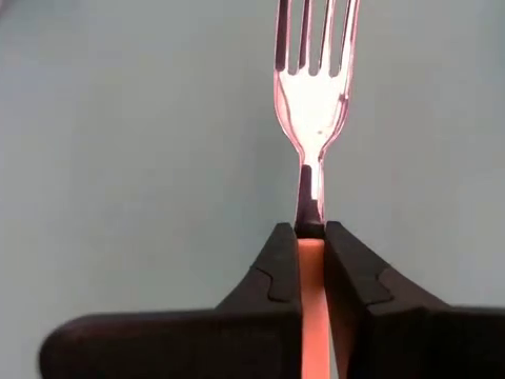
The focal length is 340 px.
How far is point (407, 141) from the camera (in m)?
0.155
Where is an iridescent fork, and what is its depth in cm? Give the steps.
Pixel: (311, 96)
Edges: (277, 113), (344, 120)
Size in the image = √((344 - 277)² + (120 - 113)²) = 67 px
True size ≈ 2.0 cm
Depth = focal length · true size / size in the image = 340 · 2.0 / 67 = 10.1 cm
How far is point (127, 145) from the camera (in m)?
0.147
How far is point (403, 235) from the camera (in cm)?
15.4
